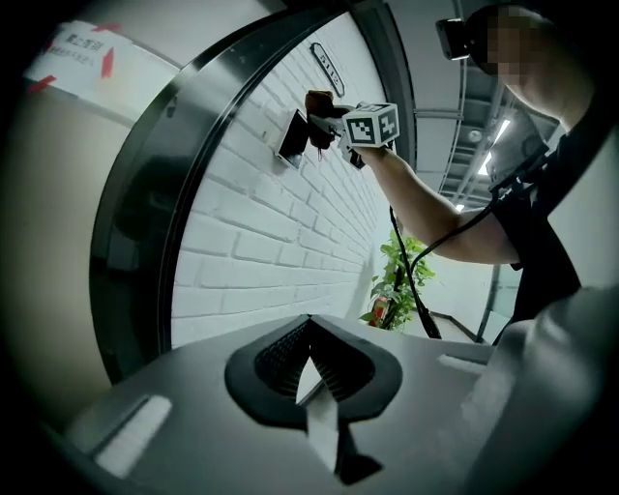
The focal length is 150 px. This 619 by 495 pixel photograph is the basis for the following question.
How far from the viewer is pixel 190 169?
0.16 m

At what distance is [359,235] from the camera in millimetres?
959

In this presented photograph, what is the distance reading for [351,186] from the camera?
2.304 ft

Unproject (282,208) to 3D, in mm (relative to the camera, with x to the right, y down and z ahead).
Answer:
(-68, -96, 364)

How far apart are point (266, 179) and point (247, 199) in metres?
0.07

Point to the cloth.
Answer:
[319, 104]

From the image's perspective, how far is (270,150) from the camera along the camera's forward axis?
0.963 feet

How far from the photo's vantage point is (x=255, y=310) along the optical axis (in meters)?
0.35

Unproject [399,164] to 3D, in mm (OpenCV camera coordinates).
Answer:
(185, -165, 248)

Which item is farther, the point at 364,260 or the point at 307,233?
the point at 364,260

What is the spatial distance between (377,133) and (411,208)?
161 mm

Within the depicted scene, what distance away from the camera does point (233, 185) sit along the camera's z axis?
0.815ft

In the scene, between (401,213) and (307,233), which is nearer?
(401,213)

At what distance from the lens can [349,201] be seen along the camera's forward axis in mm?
711

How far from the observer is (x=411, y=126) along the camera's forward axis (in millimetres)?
1645

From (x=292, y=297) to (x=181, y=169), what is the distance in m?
0.44

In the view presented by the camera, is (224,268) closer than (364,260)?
Yes

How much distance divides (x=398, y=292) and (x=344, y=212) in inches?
40.59
